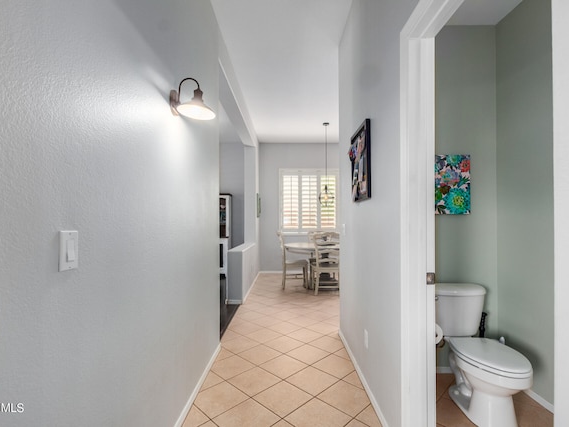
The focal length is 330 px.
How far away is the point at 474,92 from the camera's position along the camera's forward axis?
257 centimetres

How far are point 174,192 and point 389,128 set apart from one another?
120 centimetres

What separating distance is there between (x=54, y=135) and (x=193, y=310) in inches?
61.1

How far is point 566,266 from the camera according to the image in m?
0.68

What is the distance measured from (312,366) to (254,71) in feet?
10.1

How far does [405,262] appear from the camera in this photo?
160 centimetres

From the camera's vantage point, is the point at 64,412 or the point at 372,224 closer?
the point at 64,412

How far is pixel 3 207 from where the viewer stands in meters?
0.68

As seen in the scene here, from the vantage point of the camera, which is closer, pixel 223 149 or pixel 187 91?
pixel 187 91

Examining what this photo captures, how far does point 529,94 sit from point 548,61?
8.2 inches

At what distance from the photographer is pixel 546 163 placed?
2.17 metres

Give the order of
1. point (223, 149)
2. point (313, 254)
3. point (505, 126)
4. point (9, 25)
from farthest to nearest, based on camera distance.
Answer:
point (223, 149)
point (313, 254)
point (505, 126)
point (9, 25)

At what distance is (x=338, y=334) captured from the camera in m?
3.44

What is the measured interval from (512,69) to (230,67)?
250 centimetres

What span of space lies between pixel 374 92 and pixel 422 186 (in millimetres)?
814

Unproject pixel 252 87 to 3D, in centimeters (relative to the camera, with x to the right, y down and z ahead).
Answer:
(-41, -161, 425)

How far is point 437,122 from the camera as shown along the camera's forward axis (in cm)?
256

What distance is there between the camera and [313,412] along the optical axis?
6.72ft

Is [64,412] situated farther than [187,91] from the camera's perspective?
No

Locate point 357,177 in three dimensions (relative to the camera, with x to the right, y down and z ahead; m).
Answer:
(0.54, -0.27, 2.51)

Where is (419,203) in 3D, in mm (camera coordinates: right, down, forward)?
(632, -47, 1587)

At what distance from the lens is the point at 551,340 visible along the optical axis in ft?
6.91

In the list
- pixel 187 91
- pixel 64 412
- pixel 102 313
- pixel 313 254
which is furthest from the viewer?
pixel 313 254
